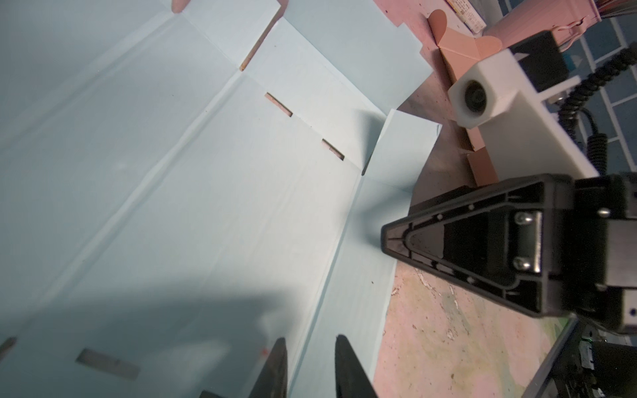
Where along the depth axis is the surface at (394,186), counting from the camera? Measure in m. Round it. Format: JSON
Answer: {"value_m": 0.15}
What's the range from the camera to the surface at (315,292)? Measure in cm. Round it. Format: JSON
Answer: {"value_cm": 13}
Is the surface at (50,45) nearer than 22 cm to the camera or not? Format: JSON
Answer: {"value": true}
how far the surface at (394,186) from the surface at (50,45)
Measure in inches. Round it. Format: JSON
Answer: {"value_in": 7}
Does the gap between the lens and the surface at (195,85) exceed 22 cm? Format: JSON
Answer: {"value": false}
